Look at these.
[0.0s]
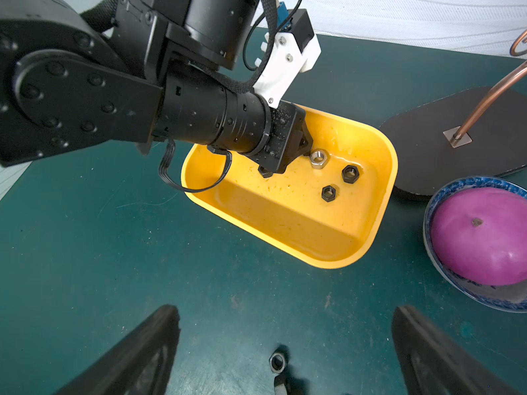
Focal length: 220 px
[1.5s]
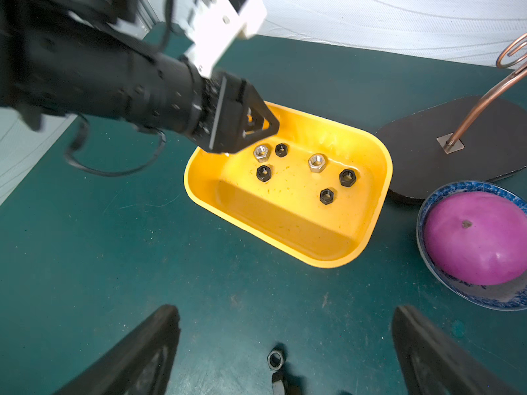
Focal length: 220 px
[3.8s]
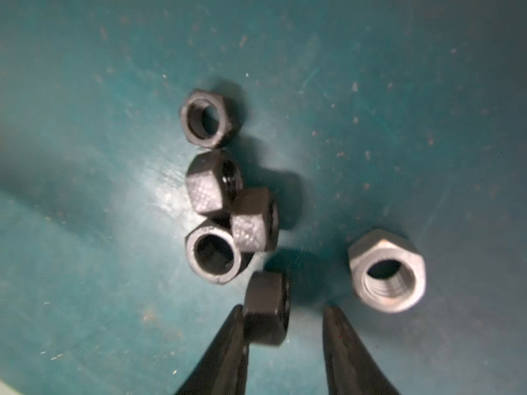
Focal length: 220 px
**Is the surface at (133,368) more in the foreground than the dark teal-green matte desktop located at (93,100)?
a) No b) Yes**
a

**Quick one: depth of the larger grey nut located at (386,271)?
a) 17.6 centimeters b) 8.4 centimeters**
b

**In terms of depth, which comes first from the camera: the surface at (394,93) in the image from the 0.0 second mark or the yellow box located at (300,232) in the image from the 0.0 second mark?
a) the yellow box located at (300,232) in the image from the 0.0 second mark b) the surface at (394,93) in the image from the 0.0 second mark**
a

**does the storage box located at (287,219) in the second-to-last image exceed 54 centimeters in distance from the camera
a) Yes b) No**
b

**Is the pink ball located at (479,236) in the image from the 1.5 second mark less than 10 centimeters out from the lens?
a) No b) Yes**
a

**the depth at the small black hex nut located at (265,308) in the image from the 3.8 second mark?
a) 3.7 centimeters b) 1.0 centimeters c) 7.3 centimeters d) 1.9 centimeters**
c

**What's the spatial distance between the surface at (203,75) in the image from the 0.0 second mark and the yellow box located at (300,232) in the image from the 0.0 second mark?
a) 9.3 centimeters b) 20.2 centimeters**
b

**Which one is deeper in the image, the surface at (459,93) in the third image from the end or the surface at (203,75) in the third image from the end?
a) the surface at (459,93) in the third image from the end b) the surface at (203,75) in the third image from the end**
a

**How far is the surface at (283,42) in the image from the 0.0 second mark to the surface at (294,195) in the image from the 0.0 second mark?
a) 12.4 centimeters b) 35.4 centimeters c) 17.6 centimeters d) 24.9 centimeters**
c

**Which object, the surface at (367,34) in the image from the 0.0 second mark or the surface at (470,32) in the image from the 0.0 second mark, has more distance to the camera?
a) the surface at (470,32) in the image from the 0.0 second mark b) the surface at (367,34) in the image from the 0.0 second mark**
b

